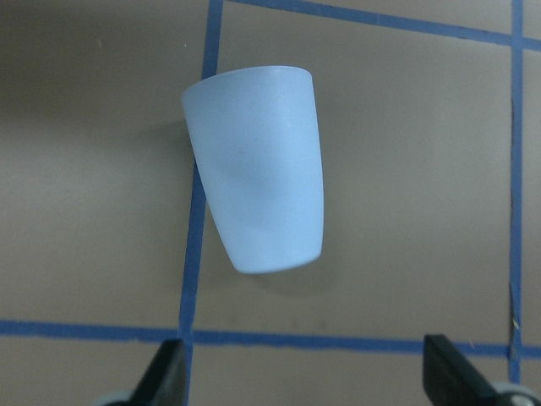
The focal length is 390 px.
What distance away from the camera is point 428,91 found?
0.295 metres

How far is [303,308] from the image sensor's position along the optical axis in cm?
26.6

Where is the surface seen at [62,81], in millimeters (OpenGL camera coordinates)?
(-136, 80, -254)

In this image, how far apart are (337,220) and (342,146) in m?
0.053

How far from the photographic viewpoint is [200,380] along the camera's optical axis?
9.90 inches

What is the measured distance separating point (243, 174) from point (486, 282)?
20.8 cm

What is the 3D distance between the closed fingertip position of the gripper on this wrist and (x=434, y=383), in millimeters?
51

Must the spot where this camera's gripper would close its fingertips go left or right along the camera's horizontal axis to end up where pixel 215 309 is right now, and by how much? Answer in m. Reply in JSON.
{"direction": "left", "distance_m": 0.049}

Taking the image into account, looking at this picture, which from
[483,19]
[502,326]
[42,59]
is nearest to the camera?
[42,59]

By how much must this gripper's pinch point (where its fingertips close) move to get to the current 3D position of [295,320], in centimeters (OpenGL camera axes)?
(0.4, -2.1, -10.4)

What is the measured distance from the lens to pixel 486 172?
0.974 feet

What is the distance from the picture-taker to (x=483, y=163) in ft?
0.974

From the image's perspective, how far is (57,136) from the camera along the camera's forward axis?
0.250 meters

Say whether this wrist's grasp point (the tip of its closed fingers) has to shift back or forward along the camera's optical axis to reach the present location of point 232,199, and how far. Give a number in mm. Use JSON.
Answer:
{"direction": "forward", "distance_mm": 43}

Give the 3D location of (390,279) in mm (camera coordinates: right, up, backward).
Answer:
(84, -53, -277)

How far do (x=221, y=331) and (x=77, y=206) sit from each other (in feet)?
0.399

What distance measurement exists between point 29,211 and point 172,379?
17.4 cm

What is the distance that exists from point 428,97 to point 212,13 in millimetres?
169

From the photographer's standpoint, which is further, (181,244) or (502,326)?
(502,326)

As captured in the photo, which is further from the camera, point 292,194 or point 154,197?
point 154,197

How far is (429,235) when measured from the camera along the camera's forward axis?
0.285 m

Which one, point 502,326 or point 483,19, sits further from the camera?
point 483,19

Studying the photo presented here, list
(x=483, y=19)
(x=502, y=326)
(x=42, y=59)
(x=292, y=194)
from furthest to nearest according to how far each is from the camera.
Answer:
(x=483, y=19)
(x=502, y=326)
(x=42, y=59)
(x=292, y=194)

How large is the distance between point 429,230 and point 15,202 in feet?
0.912

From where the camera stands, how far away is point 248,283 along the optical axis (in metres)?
0.261

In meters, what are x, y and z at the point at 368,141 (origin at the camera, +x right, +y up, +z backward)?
(0.070, 0.045, -0.284)

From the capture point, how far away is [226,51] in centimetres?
27.3
